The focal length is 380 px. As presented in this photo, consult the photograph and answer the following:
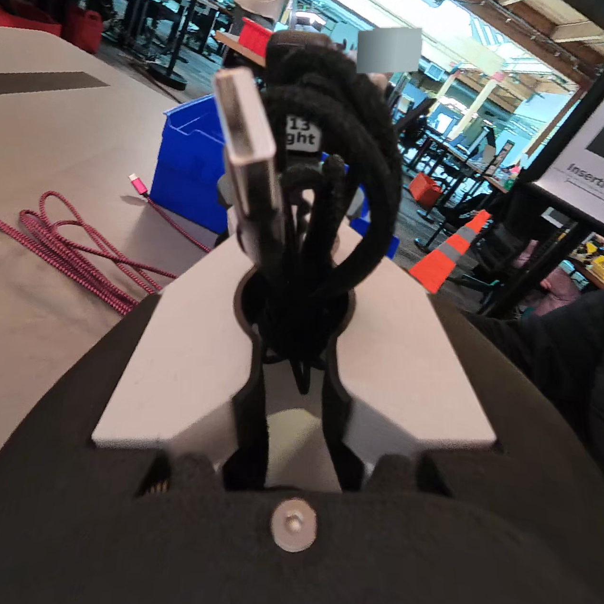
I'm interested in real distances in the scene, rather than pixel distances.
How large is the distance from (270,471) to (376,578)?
22.7 centimetres

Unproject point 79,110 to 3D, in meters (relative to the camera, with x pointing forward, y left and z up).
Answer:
(0.504, 0.313, 0.271)

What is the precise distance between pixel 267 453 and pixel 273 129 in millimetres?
238

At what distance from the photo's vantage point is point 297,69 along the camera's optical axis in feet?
0.24

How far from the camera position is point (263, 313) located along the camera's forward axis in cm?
11.1

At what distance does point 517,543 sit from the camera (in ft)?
0.17

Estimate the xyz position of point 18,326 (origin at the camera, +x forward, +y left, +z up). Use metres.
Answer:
(0.242, 0.178, -0.013)

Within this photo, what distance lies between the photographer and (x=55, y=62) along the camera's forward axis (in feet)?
1.93

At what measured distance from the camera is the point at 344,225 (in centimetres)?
12.1

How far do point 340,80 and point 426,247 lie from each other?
3659 mm

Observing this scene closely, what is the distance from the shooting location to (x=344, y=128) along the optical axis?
6.6 cm

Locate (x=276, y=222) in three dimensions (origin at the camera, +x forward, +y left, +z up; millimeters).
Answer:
(70, 5, 15)

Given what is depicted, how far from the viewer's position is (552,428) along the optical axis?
68 mm

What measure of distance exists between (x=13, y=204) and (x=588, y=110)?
0.73 meters

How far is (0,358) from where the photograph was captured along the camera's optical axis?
0.22m

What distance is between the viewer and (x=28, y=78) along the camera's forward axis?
498 millimetres
